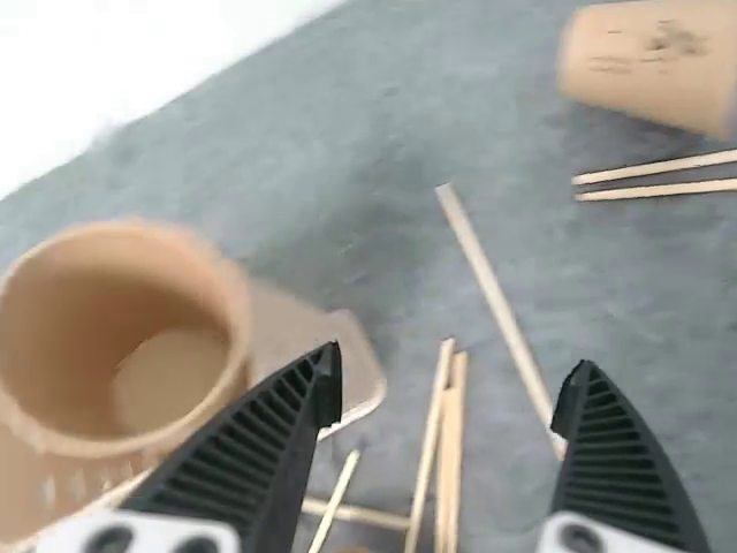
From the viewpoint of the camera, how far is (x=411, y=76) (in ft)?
1.242

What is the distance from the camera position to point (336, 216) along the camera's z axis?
1.231 feet

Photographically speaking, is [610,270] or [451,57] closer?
[610,270]

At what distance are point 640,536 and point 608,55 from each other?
0.904 feet

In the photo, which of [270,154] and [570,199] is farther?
[270,154]

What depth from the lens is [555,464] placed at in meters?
0.294

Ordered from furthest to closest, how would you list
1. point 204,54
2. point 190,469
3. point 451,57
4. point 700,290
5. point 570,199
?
1. point 204,54
2. point 451,57
3. point 570,199
4. point 700,290
5. point 190,469

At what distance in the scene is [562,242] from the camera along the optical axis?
31.8cm

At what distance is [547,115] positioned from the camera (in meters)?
0.339

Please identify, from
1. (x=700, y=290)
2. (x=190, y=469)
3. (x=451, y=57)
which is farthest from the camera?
(x=451, y=57)

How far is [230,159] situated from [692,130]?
1.052 ft

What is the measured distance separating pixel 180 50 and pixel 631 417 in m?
0.431

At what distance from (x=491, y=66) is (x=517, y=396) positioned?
222 millimetres

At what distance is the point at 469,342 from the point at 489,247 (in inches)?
2.46

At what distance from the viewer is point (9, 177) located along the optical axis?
18.89 inches

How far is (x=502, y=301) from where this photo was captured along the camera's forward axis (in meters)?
0.322

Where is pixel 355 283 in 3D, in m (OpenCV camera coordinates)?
(-0.017, 0.005, 0.359)

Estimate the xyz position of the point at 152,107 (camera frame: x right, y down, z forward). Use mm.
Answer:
(-200, -148, 457)

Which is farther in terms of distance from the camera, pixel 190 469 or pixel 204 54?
pixel 204 54

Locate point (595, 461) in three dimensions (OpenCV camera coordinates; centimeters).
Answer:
(3.8, 3.3, 9.2)

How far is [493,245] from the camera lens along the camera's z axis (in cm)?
33.2

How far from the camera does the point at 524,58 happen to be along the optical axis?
353 mm

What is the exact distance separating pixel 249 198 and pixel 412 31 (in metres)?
0.176
